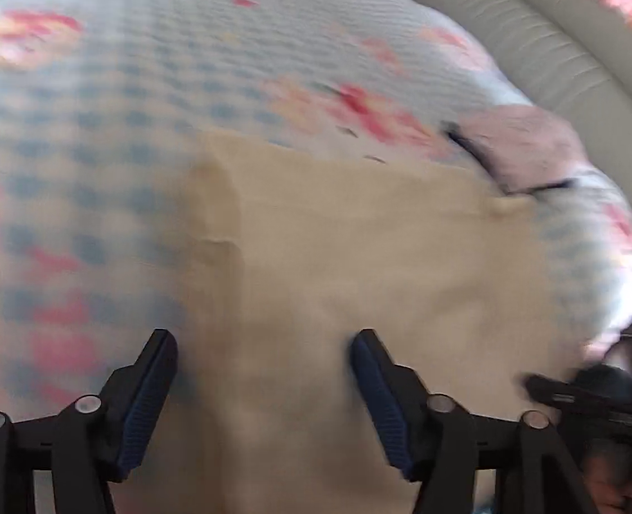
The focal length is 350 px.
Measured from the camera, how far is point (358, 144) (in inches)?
10.68

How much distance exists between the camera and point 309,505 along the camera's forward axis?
0.322 feet

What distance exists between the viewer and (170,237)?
141 millimetres

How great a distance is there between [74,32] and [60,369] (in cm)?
27.2

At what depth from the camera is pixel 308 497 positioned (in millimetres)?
100

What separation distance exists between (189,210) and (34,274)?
7.8 cm

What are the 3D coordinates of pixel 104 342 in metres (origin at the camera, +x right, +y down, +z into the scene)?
(-0.074, 0.032, 0.105)

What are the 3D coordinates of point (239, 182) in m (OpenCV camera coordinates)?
(-0.035, -0.034, 0.154)

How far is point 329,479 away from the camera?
0.106 m

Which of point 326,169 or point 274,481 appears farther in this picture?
point 326,169

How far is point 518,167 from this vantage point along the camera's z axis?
0.357 meters

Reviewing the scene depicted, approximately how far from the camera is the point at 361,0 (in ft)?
2.139

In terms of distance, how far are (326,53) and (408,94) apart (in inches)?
5.09

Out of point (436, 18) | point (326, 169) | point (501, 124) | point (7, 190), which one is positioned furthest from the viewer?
point (436, 18)

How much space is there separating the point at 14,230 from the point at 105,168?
5.6 centimetres

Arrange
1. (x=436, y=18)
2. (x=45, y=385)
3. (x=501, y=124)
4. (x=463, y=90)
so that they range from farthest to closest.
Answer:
(x=436, y=18)
(x=463, y=90)
(x=501, y=124)
(x=45, y=385)

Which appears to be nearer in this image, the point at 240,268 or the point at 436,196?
the point at 240,268

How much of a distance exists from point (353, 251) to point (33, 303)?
0.136 m

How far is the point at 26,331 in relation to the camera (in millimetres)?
88

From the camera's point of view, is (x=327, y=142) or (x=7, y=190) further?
(x=327, y=142)

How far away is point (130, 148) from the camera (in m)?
0.155

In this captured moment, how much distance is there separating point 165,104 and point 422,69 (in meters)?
0.513

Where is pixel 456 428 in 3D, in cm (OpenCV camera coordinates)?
(3.6, 4.1, 7.3)
